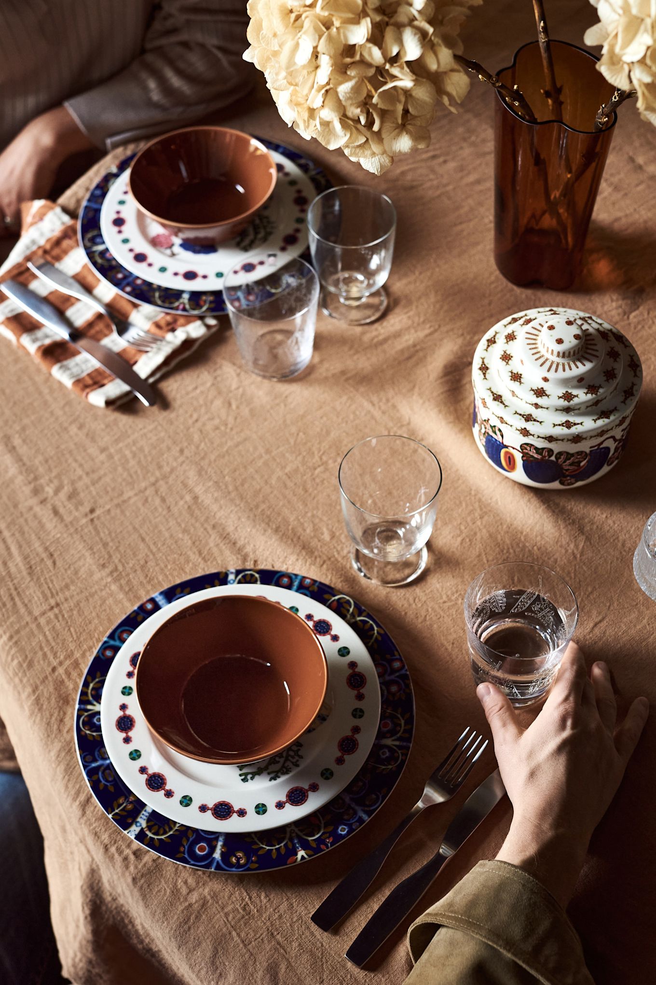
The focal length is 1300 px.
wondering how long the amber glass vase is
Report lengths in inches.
~9.1 inches

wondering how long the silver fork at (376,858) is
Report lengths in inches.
~7.6 inches

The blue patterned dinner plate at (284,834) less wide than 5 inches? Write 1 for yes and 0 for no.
0

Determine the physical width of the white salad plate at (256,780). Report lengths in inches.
~8.5 inches

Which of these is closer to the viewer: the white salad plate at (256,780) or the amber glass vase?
the white salad plate

